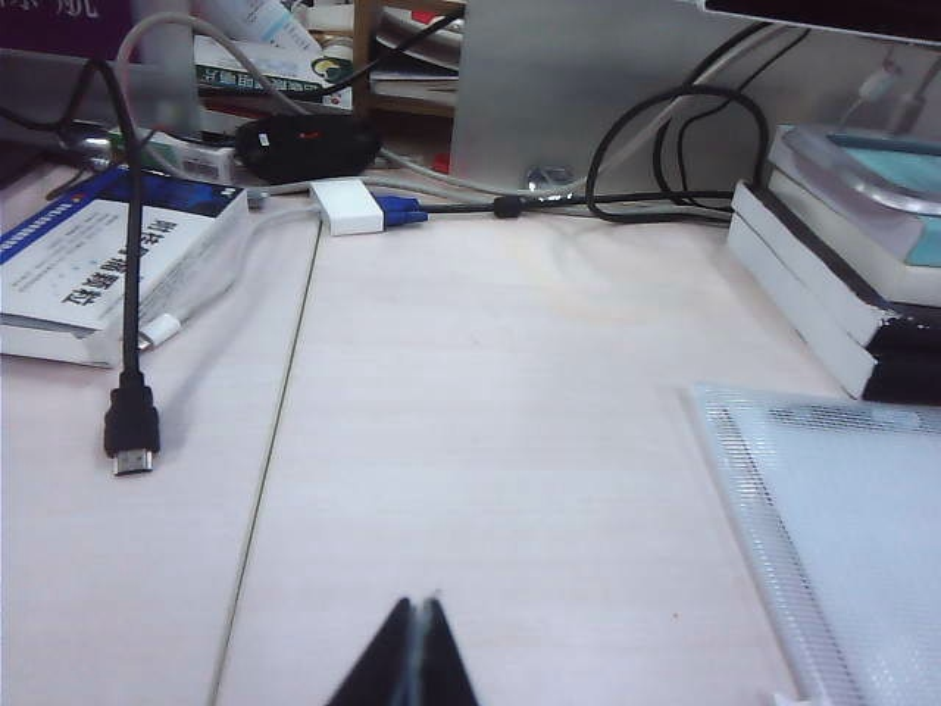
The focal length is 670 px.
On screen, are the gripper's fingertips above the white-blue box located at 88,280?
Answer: No.
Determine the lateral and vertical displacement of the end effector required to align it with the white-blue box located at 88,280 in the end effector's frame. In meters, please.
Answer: Move the gripper 0.190 meters to the left and 0.051 meters down.
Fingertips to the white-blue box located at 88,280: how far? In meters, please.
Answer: roughly 0.315 meters
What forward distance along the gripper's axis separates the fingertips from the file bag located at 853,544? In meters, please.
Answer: 0.152 meters forward.
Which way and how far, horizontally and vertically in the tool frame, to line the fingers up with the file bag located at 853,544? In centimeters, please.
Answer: The alignment correction needed for the file bag located at 853,544 in gripper coordinates is 16.9 centimeters to the right and 13.5 centimeters down.
